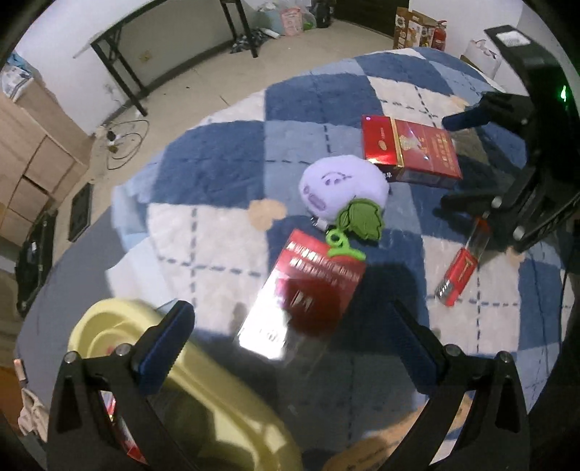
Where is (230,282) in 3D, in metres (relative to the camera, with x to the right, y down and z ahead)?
(-0.043, 0.029, 0.154)

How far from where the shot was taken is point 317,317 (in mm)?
124

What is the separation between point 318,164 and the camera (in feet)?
0.477

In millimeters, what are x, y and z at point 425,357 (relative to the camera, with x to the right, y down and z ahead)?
(49, 42, 60)

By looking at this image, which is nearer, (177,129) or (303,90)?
(303,90)

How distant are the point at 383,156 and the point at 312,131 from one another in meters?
0.070

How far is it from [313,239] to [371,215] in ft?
0.126

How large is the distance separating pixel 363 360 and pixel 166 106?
1513mm

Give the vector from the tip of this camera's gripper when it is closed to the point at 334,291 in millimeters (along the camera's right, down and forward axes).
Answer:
(26, -6, -5)

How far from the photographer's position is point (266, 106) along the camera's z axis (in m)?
0.195

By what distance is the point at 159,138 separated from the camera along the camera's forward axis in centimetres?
91.8

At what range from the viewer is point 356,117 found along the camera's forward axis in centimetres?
17.9

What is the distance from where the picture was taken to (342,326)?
5.47 inches

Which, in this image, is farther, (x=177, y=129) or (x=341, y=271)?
(x=177, y=129)

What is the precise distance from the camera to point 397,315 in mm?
85

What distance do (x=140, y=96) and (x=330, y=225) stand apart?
1.861 metres

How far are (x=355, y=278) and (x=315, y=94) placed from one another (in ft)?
0.623

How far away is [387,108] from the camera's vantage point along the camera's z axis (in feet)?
0.590

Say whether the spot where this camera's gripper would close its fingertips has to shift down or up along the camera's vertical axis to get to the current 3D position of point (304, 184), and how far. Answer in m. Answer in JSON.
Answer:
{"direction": "up", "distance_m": 0.073}

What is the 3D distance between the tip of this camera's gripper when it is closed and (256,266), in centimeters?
3.8

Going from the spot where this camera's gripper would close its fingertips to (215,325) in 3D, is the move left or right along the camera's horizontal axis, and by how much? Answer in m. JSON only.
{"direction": "left", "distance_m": 0.054}

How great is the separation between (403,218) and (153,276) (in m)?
0.210

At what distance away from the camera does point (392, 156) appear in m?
0.143

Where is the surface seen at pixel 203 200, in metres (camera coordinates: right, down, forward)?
(-0.072, -0.034, 0.173)

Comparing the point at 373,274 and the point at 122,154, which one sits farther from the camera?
the point at 122,154

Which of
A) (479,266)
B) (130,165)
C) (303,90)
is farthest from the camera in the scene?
(130,165)

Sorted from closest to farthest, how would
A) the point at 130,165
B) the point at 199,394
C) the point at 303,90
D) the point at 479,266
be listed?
the point at 199,394, the point at 479,266, the point at 303,90, the point at 130,165
